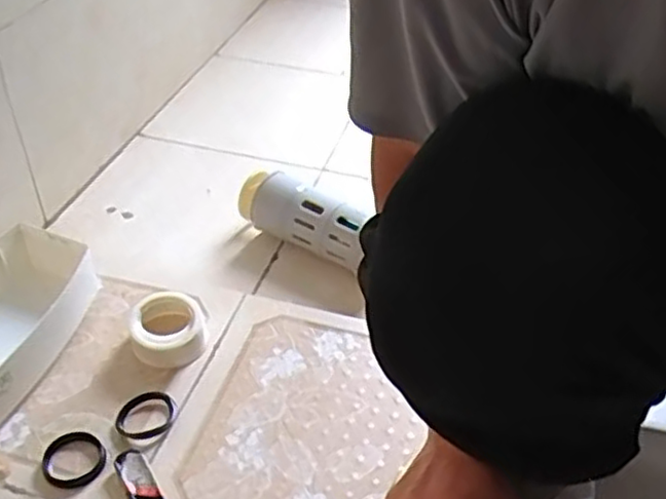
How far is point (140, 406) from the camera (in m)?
0.683
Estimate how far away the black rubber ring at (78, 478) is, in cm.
65.0
